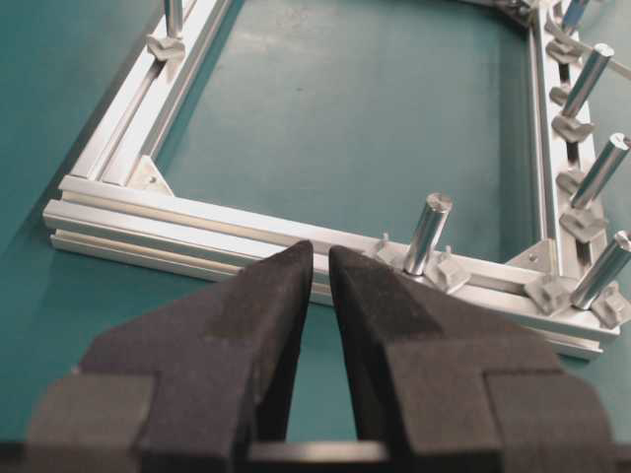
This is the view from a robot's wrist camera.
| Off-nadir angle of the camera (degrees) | 38° |
